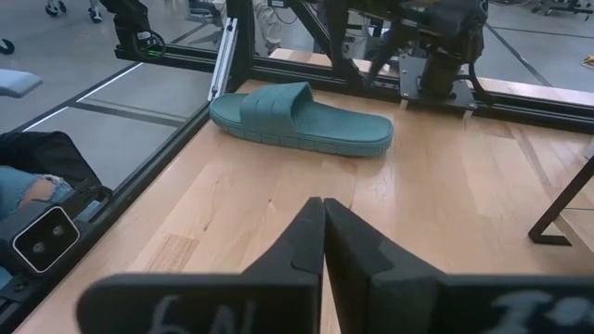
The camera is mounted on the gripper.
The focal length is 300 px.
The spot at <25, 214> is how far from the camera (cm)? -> The range from the camera to the spot at <25, 214> is 24.0 centimetres.
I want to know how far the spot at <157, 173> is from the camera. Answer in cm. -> The distance from the camera to the spot at <157, 173> is 37.4 centimetres.
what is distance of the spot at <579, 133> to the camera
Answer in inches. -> The z-distance from the camera to the spot at <579, 133> is 19.4 inches.
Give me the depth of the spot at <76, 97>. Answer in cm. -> The camera sees the spot at <76, 97> at a depth of 192.0 centimetres.
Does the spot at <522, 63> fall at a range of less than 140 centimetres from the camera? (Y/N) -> N.
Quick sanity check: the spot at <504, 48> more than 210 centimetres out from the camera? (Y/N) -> Y.
